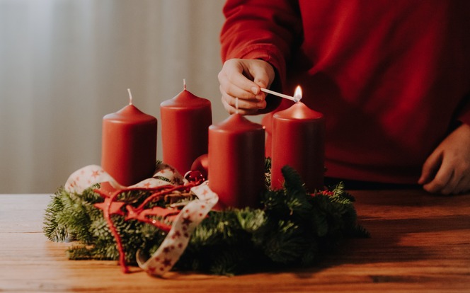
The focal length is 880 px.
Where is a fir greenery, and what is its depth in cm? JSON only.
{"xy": [216, 233], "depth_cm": 91.7}
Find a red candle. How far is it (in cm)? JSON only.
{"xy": [299, 145], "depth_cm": 103.3}
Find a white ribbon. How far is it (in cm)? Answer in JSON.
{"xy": [180, 232], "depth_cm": 90.7}
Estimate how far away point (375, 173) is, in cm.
135.3
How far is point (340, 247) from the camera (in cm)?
99.8
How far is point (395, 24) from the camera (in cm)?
130.0
